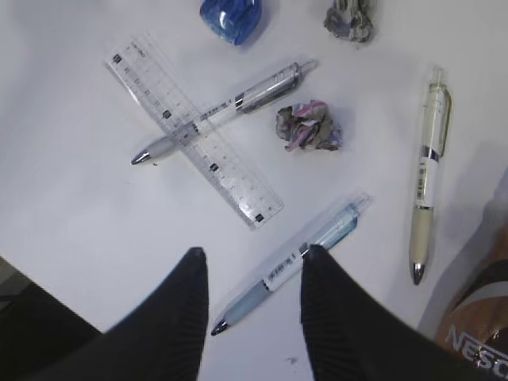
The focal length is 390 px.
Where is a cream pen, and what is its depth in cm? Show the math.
Position in the image: (428, 175)
Endpoints: (414, 284), (441, 68)
Size in pixels = sqrt((441 - 414)^2 + (284 - 68)^2) = 218 px
Real size: about 15.0 cm
Distance from the camera = focal length * real size / size in pixels = 390 * 15.0 / 218 = 26.8 cm
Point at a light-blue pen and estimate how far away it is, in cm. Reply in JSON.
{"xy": [294, 263], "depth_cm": 27.7}
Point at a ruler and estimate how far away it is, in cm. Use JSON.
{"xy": [191, 128], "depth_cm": 27.9}
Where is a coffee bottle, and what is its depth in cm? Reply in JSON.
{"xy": [476, 318], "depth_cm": 23.3}
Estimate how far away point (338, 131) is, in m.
0.275
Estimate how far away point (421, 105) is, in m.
0.273
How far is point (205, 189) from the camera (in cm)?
29.1
